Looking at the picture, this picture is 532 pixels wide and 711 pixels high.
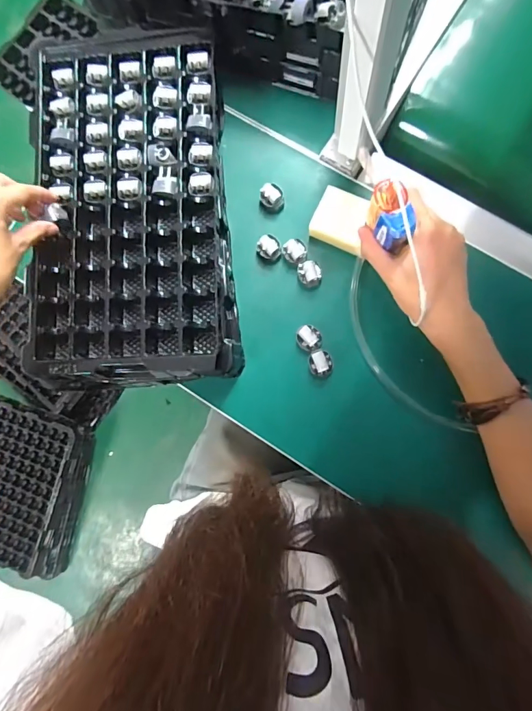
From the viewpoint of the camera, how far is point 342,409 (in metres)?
0.440

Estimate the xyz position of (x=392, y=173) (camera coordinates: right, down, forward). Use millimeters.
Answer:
(147, -211, 471)

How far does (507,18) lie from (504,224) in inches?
9.32

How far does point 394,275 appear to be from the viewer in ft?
1.243

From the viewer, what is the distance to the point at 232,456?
0.533m

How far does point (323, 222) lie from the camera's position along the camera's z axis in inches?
17.09

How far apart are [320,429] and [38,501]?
0.986 meters

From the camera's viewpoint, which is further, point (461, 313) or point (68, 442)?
point (68, 442)

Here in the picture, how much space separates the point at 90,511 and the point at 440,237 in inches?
46.44

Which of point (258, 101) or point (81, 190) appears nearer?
point (81, 190)

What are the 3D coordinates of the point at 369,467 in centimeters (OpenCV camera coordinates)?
(10.8, 11.7, 42.6)

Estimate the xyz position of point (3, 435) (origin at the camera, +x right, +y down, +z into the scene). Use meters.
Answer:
(-0.706, 0.216, 1.125)

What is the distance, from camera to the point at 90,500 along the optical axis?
1.183 meters

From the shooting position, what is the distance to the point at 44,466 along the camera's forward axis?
1110 mm

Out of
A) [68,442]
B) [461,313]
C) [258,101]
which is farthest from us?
[68,442]

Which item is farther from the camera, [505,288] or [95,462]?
[95,462]

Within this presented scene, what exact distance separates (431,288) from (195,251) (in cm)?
23.8

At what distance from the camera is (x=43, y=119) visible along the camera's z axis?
443 millimetres

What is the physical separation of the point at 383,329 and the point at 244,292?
159 mm

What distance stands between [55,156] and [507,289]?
50.3 centimetres

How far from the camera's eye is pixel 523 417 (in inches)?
13.95

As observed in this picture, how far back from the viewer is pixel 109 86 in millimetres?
440

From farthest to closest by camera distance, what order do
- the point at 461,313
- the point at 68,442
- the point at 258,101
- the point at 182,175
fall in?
1. the point at 68,442
2. the point at 258,101
3. the point at 182,175
4. the point at 461,313
